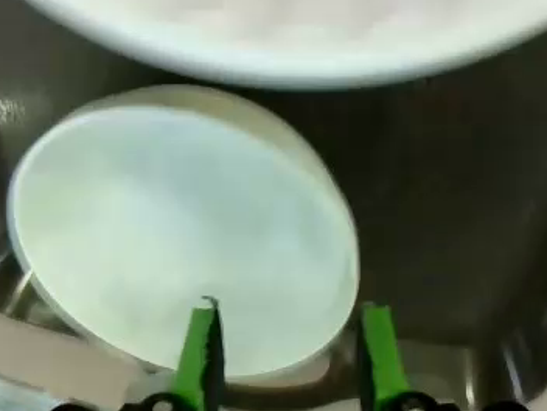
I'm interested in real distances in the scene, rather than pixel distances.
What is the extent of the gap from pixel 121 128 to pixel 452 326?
18.0 cm

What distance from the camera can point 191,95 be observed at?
148 mm

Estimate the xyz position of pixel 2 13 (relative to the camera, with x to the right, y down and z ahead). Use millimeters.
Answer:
(-102, -71, 186)

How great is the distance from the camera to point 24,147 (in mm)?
224

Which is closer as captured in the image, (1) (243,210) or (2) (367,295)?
(1) (243,210)

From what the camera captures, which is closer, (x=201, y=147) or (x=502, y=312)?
(x=201, y=147)

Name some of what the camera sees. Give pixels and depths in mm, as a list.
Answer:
- bowl (184, 229): 167 mm

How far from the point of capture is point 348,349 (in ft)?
0.853

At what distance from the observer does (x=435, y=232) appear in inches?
8.56

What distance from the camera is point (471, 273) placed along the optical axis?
0.749 ft

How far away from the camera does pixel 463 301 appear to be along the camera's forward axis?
0.785 feet

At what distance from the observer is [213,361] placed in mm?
132

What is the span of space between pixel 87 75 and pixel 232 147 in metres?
0.087

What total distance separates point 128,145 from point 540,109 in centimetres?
13.5

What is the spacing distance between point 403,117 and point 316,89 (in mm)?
31

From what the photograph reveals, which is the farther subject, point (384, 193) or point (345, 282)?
point (384, 193)

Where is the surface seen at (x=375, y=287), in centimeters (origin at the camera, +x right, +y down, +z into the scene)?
(4.4, 3.6, 24.1)

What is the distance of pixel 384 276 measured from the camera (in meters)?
0.236
